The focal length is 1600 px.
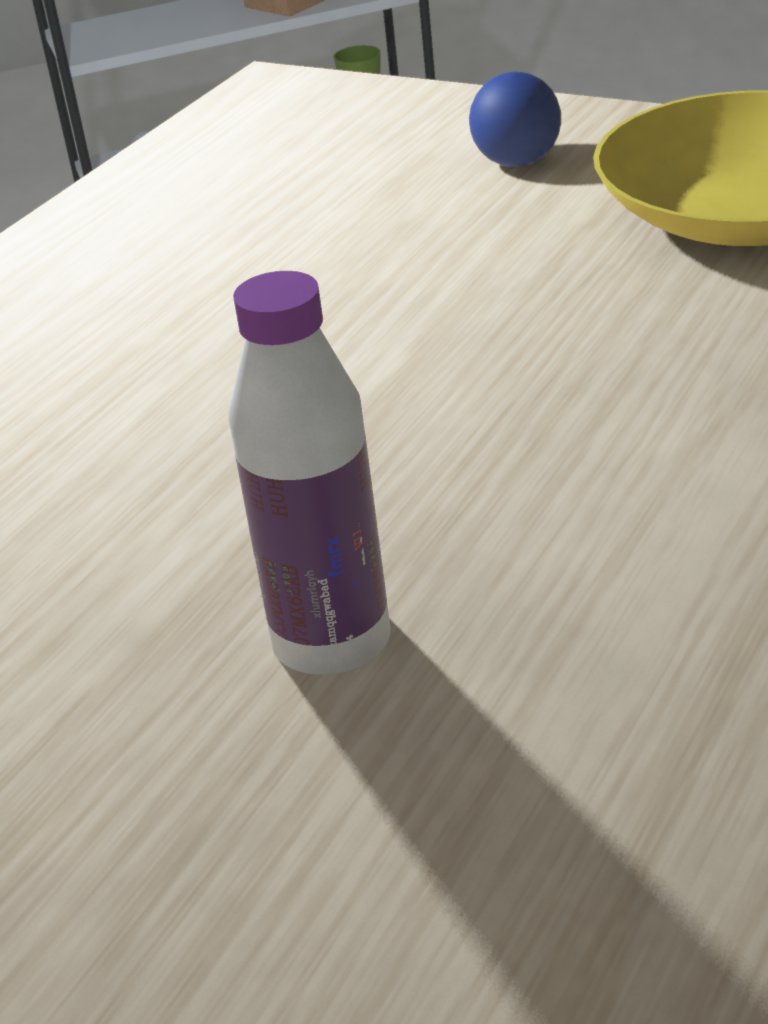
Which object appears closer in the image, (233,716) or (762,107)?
(233,716)

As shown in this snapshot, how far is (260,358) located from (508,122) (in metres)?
0.450

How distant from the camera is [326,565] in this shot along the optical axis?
0.598 meters

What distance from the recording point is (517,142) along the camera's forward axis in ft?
3.152

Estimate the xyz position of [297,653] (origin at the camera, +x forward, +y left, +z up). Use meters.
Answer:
(0.627, 0.034, -0.055)

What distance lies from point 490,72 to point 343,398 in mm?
2934

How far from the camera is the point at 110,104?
3435 millimetres

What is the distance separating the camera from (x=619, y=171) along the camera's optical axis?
92.3 centimetres

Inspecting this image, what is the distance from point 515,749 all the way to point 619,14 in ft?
10.631

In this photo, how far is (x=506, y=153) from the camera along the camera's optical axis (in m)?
0.968

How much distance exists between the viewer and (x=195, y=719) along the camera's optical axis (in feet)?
2.022

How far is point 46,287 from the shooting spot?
0.926 metres

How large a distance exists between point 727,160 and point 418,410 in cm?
30.2

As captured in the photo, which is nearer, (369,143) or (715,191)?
(715,191)

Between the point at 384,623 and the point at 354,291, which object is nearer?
the point at 384,623

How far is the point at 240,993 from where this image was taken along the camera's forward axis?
510 mm

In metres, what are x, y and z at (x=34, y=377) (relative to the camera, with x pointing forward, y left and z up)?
(0.843, 0.184, 0.071)

